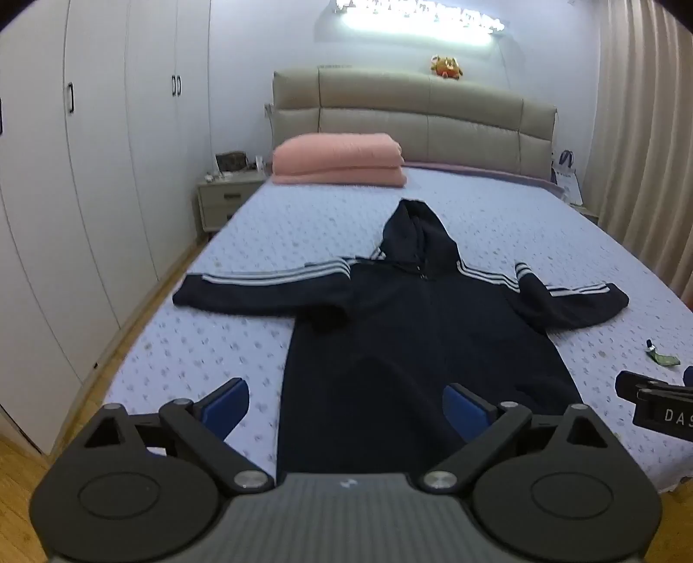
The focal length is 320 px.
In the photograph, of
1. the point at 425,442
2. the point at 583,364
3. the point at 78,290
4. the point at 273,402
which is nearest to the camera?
the point at 425,442

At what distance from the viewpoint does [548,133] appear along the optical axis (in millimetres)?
1704

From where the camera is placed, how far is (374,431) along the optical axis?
40.1cm

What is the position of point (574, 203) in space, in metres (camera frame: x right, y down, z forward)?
(1.747, -0.811, 1.960)

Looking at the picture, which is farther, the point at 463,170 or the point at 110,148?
the point at 463,170

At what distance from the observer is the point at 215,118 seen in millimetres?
1851

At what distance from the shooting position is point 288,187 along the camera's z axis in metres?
1.34

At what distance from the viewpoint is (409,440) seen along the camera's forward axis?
388 millimetres

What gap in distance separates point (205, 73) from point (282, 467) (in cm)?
234.6

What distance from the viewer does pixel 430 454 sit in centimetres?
37.2

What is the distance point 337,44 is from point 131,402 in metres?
2.23

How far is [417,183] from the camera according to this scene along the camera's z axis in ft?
4.89

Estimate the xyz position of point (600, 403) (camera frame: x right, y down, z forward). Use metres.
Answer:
(0.448, 0.170, 0.428)

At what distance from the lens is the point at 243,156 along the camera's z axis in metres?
1.95

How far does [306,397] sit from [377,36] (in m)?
2.22

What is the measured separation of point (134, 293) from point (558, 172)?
9.795ft

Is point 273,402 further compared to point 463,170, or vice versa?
point 463,170

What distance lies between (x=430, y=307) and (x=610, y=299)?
1.853ft

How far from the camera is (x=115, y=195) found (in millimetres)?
1069

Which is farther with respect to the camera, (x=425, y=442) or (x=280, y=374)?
(x=280, y=374)

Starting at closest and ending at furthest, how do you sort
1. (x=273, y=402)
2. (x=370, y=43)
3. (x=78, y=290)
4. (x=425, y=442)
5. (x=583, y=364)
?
(x=425, y=442), (x=273, y=402), (x=583, y=364), (x=78, y=290), (x=370, y=43)

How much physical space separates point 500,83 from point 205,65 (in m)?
2.05

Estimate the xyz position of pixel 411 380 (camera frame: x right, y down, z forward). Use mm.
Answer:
(93, 108, 471)
